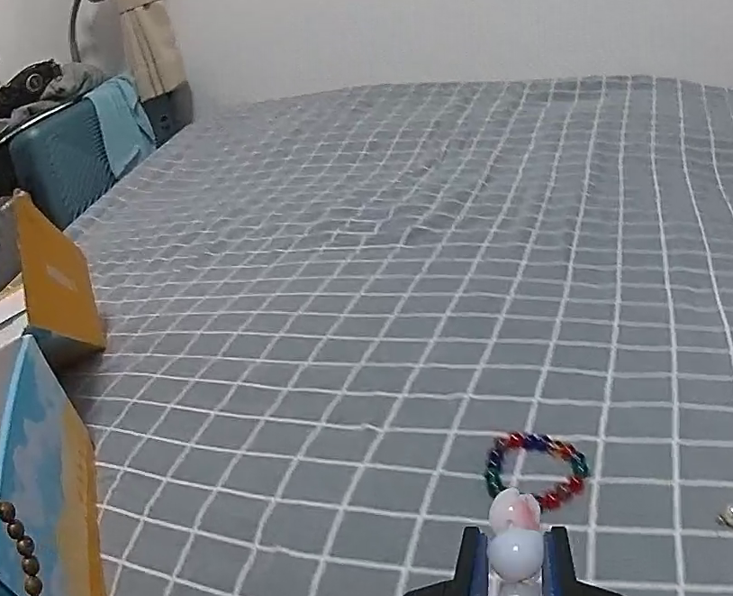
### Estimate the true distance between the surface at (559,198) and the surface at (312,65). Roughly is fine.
Just about 80cm.

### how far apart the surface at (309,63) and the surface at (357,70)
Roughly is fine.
Estimated: 12cm.

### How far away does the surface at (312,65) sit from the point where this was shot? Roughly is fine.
124cm or so.

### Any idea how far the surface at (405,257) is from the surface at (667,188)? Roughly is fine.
Somewhere around 38cm.

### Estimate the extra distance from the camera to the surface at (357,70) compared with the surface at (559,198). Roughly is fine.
Looks like 52cm.

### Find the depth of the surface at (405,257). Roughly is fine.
That's 62cm.

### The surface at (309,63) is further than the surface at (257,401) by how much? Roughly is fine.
Looks like 80cm.

